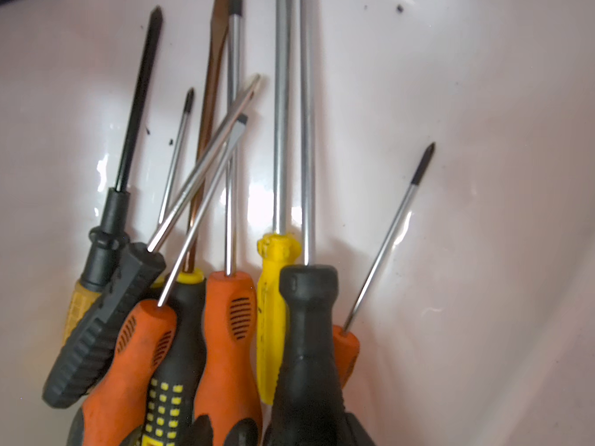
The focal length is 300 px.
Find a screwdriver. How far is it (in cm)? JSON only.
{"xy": [82, 363], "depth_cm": 11.9}
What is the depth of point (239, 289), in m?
0.12
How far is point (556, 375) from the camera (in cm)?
14.8
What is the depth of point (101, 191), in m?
0.12
